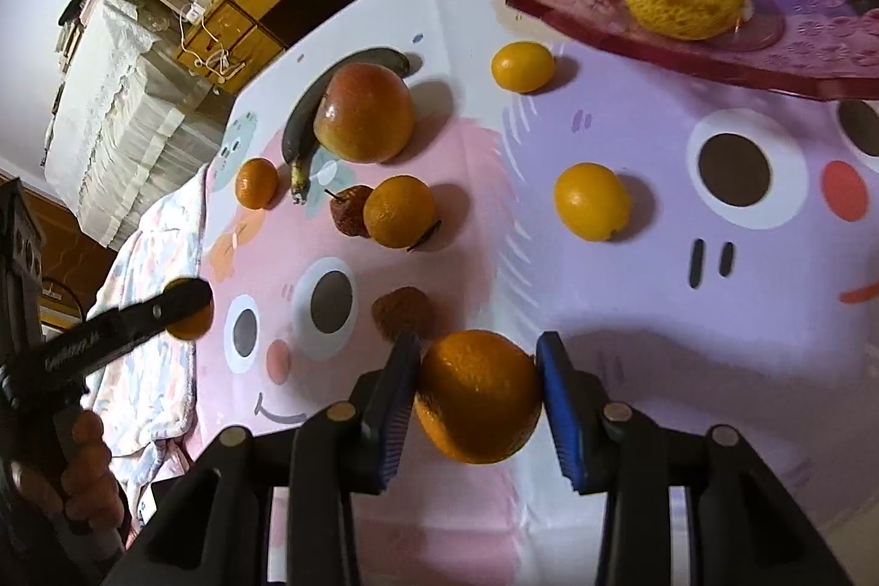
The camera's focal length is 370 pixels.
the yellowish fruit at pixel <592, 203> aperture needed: 3.0 centimetres.
